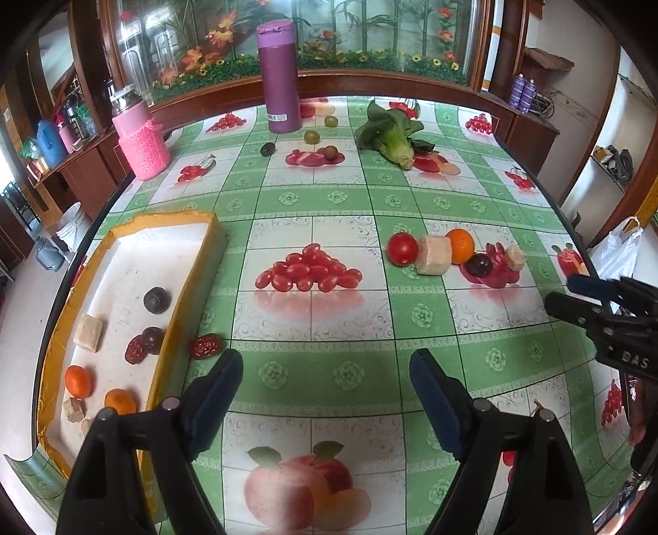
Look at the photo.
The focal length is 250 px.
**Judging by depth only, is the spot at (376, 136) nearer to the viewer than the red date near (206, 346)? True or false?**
false

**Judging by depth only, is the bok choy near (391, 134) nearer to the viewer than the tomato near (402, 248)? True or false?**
false

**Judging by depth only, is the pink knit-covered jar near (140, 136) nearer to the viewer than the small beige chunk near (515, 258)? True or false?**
false

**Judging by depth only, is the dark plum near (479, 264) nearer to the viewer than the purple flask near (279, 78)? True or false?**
true

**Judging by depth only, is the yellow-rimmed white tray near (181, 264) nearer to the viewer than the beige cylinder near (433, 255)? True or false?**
false

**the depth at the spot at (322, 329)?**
about 20.2 centimeters

